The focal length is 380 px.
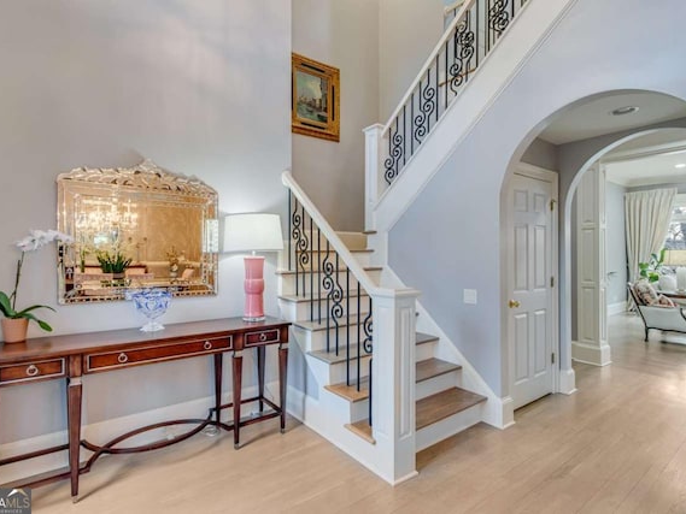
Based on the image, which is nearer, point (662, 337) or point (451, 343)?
point (451, 343)

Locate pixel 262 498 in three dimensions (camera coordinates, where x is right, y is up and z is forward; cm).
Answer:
(-47, -141, 220)

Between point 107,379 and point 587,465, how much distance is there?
336 centimetres

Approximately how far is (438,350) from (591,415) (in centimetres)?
140

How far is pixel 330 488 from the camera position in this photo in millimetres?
2304

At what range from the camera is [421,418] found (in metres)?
2.80

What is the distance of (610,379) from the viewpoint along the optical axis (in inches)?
169

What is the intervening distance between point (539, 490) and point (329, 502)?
1.27 m

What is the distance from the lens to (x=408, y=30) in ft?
17.8

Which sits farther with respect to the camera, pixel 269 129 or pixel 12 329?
pixel 269 129

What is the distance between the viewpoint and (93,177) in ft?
8.63

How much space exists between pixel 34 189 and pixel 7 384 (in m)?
1.23

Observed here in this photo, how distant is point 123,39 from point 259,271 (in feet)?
6.54

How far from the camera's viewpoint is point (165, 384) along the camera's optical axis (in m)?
2.93

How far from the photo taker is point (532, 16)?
2.85 meters

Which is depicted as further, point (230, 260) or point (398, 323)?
point (230, 260)

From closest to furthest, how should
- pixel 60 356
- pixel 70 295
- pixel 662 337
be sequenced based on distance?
pixel 60 356, pixel 70 295, pixel 662 337

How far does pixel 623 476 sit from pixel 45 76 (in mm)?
4581

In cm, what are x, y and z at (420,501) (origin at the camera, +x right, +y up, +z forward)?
(44, -140, 218)

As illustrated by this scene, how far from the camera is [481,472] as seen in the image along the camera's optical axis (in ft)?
8.11

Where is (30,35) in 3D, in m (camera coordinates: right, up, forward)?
(-2.03, 1.44, 2.45)

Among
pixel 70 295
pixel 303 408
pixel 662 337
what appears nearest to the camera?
pixel 70 295

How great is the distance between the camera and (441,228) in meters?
3.47
